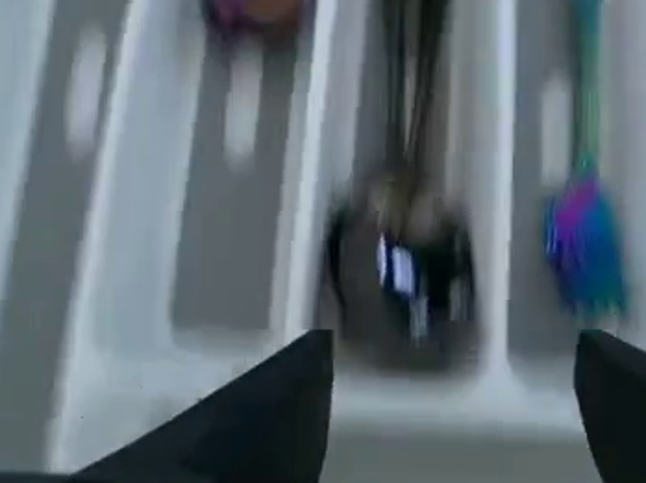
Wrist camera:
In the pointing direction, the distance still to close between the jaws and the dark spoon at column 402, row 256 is 83 mm.
